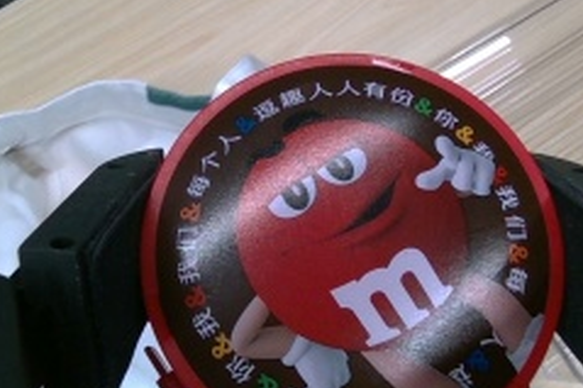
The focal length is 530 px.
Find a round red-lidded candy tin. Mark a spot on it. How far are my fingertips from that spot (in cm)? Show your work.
Where the fingertips would meet: pixel (352, 223), depth ≈ 11.4 cm
Round red-lidded candy tin: pixel (352, 245), depth ≈ 7.0 cm
Ahead = object depth - fingertip depth = 7.0 - 11.4 = -4.4 cm
Right of the fingertips ≈ -0.4 cm
Down from the fingertips ≈ 0.0 cm
Straight-line distance = sqrt(ahead^2 + right^2 + down^2) = sqrt((-4.4)^2 + (-0.4)^2 + 0.0^2) = 4.4 cm
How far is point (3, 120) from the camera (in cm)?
23.8
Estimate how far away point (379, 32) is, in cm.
36.1
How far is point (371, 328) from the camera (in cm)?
6.8
